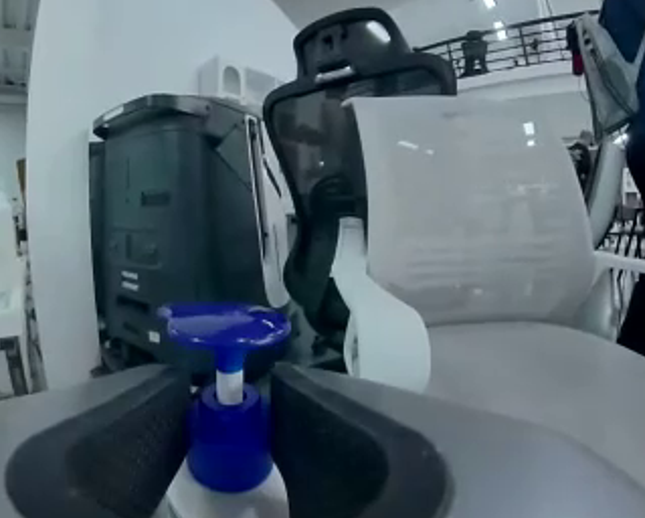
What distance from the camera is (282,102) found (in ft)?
2.56

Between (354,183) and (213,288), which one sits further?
(213,288)

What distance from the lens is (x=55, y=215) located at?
2.873ft

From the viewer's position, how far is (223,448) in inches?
3.94

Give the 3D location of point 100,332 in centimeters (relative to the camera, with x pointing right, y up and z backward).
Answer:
(-90.2, -34.5, -106.4)

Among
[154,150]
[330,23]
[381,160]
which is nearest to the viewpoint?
[381,160]

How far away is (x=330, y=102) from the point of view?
0.72 meters

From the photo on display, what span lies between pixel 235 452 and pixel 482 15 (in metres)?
6.75

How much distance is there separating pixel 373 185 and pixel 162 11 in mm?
2436

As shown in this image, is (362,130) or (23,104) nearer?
(362,130)

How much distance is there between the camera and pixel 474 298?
57.1 cm

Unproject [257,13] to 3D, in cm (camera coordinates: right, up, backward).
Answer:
(-50.6, 245.6, -247.8)

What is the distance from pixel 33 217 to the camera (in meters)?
0.82

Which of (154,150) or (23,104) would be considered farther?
(23,104)

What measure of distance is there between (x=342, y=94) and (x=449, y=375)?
0.62 metres

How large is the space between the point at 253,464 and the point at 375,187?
1.594 feet

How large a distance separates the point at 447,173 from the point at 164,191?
0.76 m

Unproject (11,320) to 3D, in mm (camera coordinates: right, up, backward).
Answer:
(-539, -137, -371)

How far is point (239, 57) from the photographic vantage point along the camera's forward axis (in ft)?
7.71

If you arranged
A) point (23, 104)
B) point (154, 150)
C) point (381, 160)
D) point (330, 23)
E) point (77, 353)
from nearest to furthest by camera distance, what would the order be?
point (381, 160) < point (330, 23) < point (154, 150) < point (77, 353) < point (23, 104)

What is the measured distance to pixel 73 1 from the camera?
0.73 m

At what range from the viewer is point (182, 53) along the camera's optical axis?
1889 mm

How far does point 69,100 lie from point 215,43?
177.9 cm
